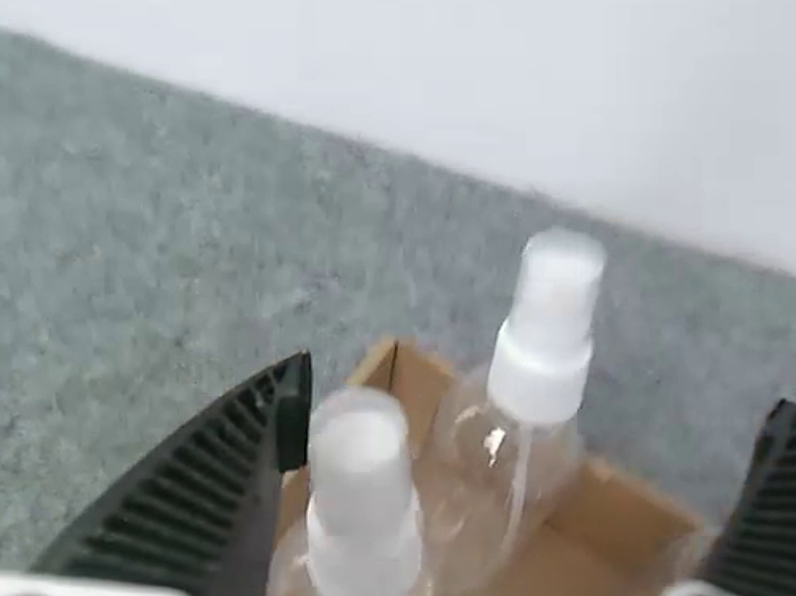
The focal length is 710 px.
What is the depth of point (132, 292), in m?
0.321
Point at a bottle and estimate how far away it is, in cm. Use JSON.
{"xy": [503, 454], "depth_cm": 19.7}
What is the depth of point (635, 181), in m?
0.374
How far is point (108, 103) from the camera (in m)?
0.398
